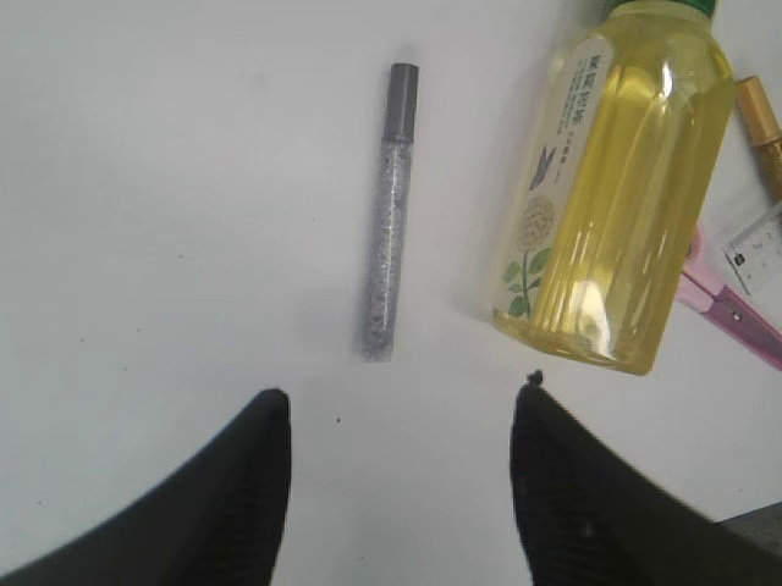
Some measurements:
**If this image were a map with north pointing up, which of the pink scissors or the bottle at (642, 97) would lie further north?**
The bottle.

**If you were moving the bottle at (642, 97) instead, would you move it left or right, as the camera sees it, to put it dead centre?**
Left.

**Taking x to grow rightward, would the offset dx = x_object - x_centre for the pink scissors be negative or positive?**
Positive.

